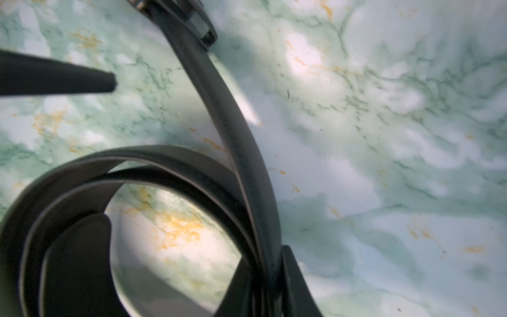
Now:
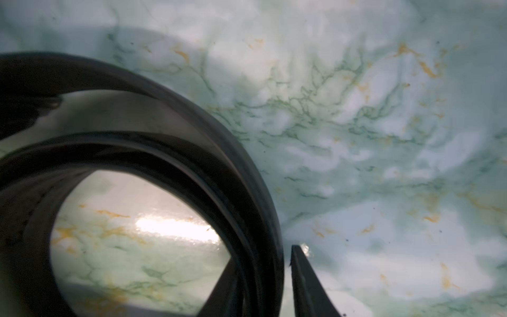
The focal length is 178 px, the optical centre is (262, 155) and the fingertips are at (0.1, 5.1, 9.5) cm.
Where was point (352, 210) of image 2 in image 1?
[462, 221]
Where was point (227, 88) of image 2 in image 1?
[361, 52]
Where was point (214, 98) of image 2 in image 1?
[345, 59]
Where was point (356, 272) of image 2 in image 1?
[443, 290]
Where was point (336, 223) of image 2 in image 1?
[437, 228]
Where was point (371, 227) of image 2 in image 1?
[480, 249]
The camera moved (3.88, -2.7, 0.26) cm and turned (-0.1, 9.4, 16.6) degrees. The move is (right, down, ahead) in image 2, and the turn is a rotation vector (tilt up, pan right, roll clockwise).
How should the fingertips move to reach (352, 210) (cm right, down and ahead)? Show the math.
In image 1: (462, 221)
Lens distortion: small
Corrected for the turn = (462, 221) rotated by (0.1, -9.4, -16.6) degrees = (414, 164)
Shift in x = 414 - 352 = 62 px
Pixels from centre = 414 - 262 = 152 px
Depth = (focal length * move right - pixels from centre * move ahead) / shift = (178 * 3.88 - 152 * 0.26) / 62 = (690.64 - 39.52) / 62 = 651.12 / 62 = 10.5 cm
Right of the camera ~ 5.3 cm
Down from the camera ~ 3.0 cm
Offset = (right, down, depth) - fingertips = (5.3, 3.0, 10.5) - (0.1, 5.1, 9.5) = (5.2, -2.1, 1.0) cm
Would the fingertips close on that exact spot? no
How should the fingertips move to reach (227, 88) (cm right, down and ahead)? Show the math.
In image 1: (361, 52)
Lens distortion: small
Corrected for the turn = (361, 52) rotated by (0.1, -9.4, -16.6) degrees = (296, 39)
Shift in x = 296 - 227 = 69 px
Pixels from centre = 296 - 262 = 34 px
Depth = (focal length * move right - pixels from centre * move ahead) / shift = (178 * 3.88 - 34 * 0.26) / 69 = (690.64 - 8.84) / 69 = 681.8 / 69 = 9.9 cm
Right of the camera ~ -1.9 cm
Down from the camera ~ -3.5 cm
Offset = (right, down, depth) - fingertips = (-1.9, -3.5, 9.9) - (0.1, 5.1, 9.5) = (-2.0, -8.6, 0.4) cm
Would the fingertips close on that exact spot? no
